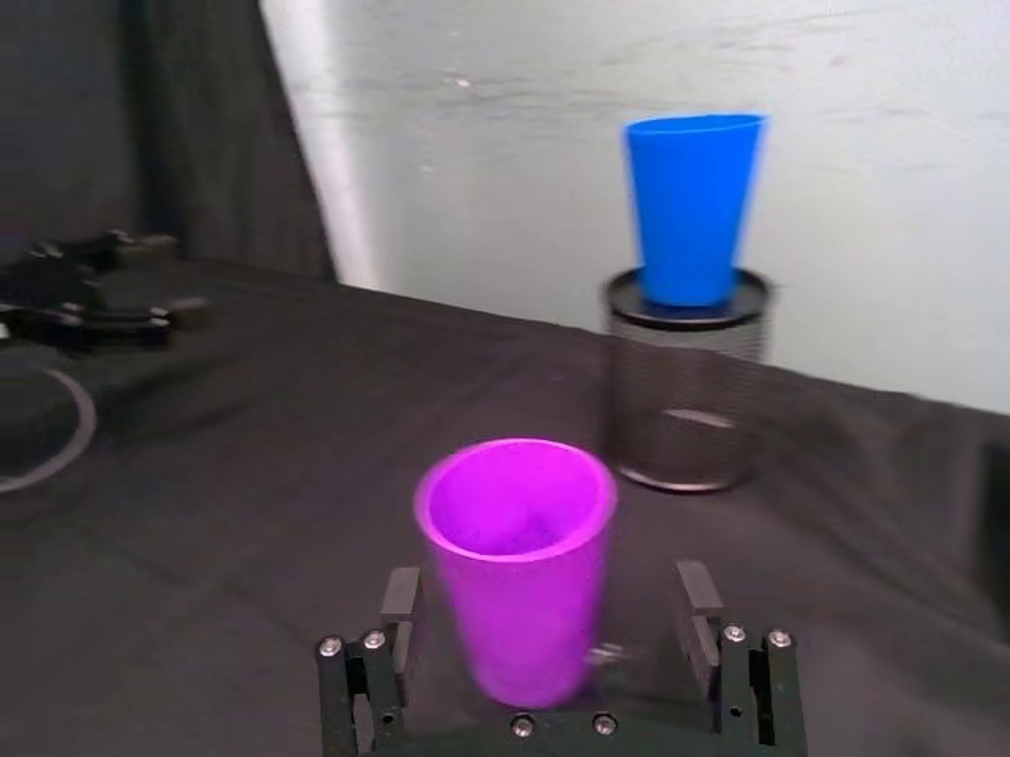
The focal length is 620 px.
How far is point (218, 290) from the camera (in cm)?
70.2
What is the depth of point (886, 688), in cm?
22.0
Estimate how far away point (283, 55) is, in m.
0.982
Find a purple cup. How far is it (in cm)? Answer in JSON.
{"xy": [513, 513], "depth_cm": 23.9}
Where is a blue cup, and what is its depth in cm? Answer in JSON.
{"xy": [688, 161], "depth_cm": 26.3}
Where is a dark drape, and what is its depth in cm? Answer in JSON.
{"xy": [152, 119], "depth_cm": 79.6}
